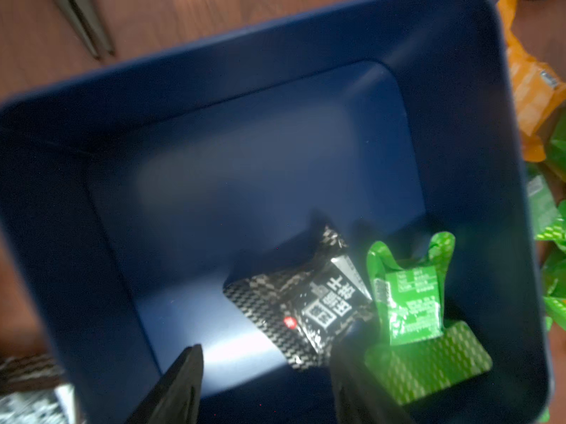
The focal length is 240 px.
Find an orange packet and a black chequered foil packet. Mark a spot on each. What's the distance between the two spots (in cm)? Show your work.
Orange packet: at (541, 92), depth ≈ 14.4 cm
Black chequered foil packet: at (303, 304), depth ≈ 12.5 cm
Difference in the image plane ≈ 18.6 cm
Depth difference = 14.4 - 12.5 = 1.9 cm
Total distance = √(difference in the image plane² + depth difference²) = √(18.6² + 1.9²) = 18.7 cm
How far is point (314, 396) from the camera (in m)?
0.16
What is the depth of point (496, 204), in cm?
10.8
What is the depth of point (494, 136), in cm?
10.1
